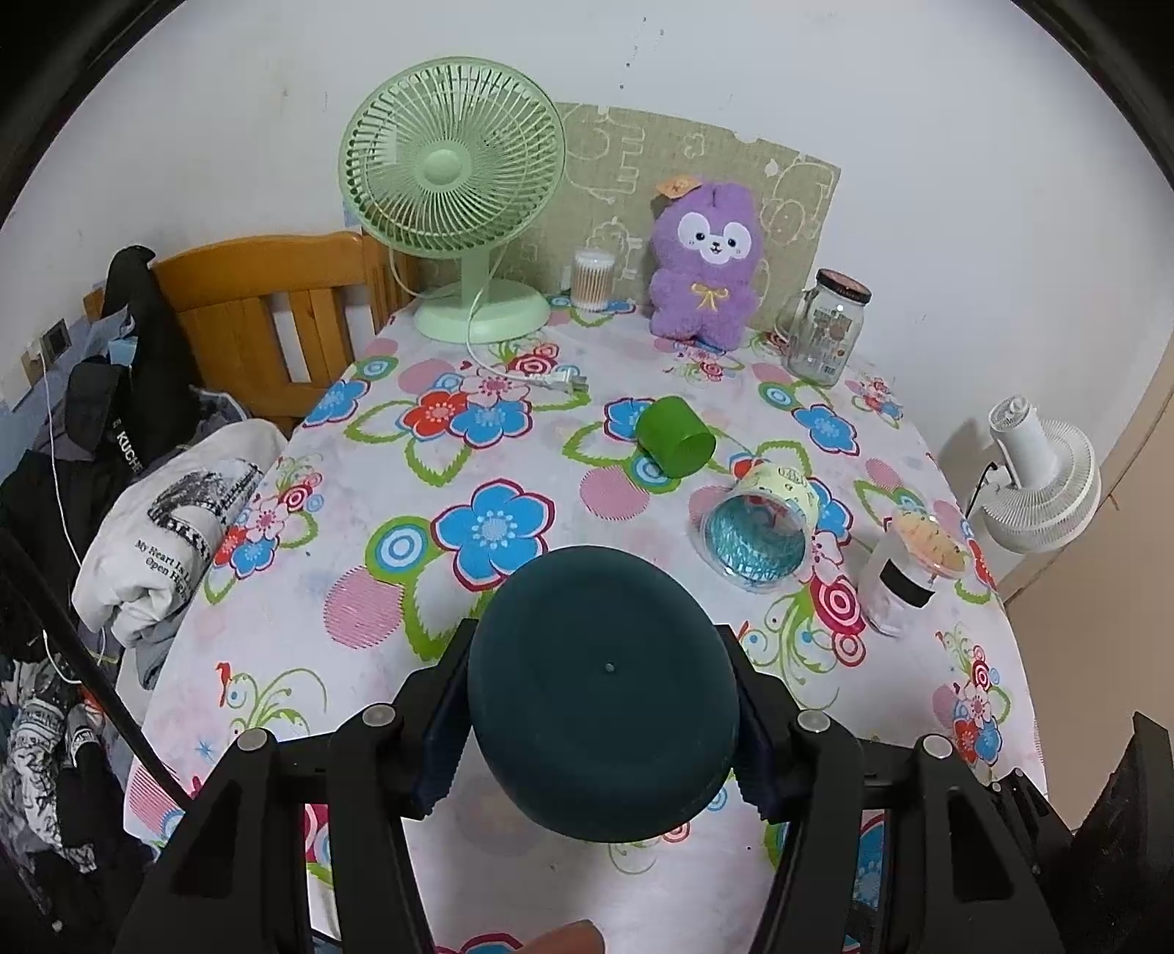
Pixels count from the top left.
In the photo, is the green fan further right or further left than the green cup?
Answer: left
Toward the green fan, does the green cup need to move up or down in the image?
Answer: up
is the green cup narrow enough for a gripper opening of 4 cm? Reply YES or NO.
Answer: NO
